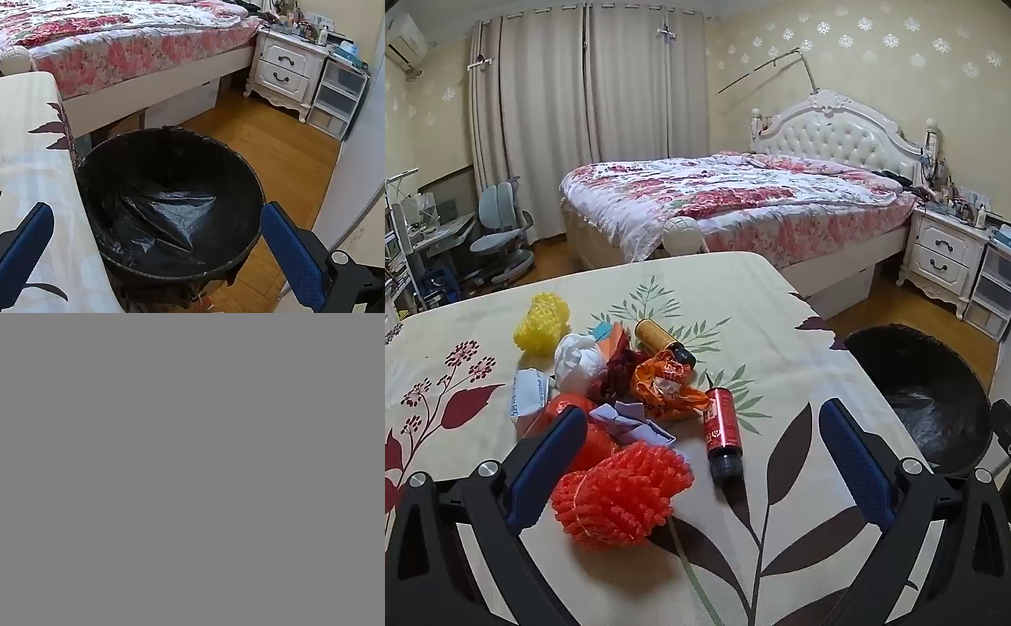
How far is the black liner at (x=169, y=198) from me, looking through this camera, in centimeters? It's 44.5 centimeters away.
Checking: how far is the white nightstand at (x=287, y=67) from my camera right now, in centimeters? Maybe 163.1 centimeters.
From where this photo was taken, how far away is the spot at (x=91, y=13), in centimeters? About 93.3 centimeters from the camera.
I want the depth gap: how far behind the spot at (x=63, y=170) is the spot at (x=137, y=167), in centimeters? Something like 20.0 centimeters.
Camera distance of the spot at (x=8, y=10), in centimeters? 113.9 centimeters or so.
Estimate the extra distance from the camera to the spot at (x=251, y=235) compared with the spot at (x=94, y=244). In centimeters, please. Close to 11.0 centimeters.
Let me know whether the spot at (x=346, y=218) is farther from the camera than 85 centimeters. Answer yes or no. No.
